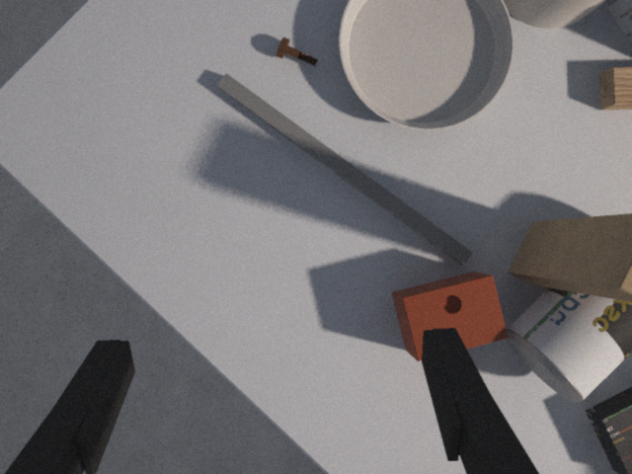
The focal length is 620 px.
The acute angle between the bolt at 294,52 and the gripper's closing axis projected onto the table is 25 deg.
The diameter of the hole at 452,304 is 1.3 centimeters.
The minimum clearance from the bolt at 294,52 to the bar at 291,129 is 3.2 centimeters.
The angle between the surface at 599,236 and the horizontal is 90 deg.
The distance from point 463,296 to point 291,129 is 16.6 centimeters.
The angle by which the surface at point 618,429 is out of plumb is 90 deg.
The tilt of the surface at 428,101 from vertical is 90 deg.
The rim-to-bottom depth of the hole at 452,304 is 0.6 centimeters.
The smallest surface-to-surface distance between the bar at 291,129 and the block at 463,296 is 0.8 centimeters.
